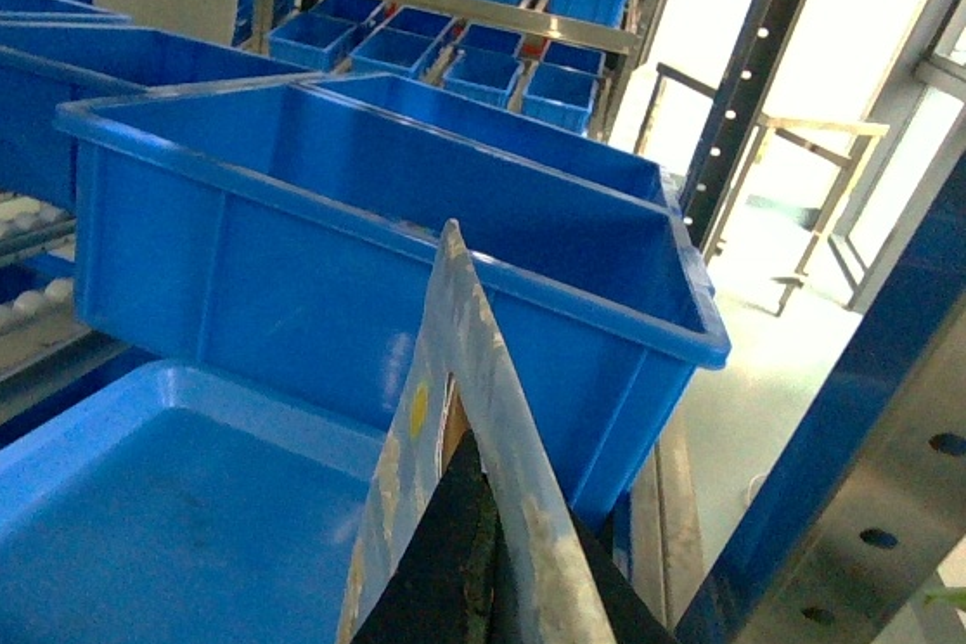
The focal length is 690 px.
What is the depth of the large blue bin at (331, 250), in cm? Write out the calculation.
True size ≈ 43.1 cm
Edges: (79, 153), (683, 387)
Apparent size = √((683 − 79)² + (387 − 153)²) = 648 px
Depth = focal length × true size / apparent size = 690 × 43.1 / 648 = 45.9 cm
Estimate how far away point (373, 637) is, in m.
0.062
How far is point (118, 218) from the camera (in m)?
0.487
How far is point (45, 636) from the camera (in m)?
0.329
